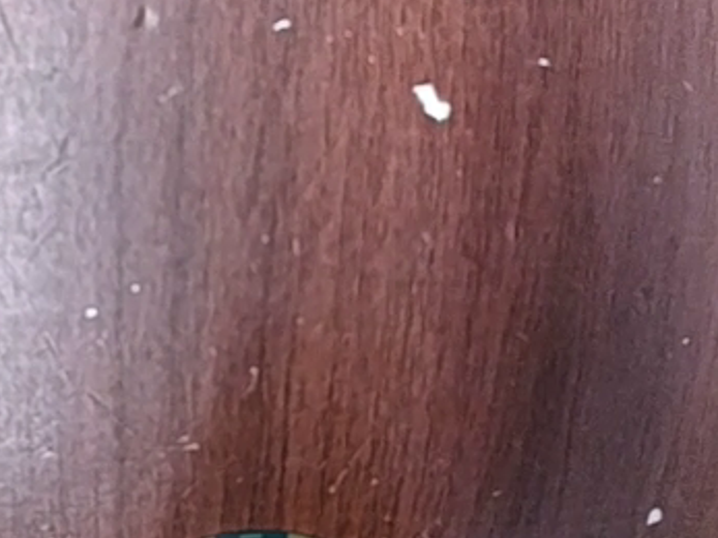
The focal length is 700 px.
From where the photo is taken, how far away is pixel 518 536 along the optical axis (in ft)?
0.319

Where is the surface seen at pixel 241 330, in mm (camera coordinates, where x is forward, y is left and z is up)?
(84, 14, -7)

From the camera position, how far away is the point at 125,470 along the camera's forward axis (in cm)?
8.6

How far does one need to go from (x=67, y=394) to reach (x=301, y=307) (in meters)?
0.032

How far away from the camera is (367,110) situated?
80mm

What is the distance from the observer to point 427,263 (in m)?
0.086

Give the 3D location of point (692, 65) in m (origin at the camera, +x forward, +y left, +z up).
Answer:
(0.085, -0.045, 0.027)

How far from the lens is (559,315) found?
90 millimetres

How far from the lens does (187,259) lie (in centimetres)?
8.1

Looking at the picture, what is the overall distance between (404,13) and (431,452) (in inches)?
2.19

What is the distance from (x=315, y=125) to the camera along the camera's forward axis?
0.080 meters

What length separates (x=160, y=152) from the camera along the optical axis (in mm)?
78

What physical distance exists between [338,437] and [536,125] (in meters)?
0.047

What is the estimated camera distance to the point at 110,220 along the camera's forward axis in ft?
0.259

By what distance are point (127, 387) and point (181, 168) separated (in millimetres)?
28

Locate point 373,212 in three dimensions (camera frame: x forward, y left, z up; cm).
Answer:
(8.3, -0.2, 0.7)

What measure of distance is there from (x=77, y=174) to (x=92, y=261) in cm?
1.1

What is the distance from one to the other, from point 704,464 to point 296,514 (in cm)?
6.4
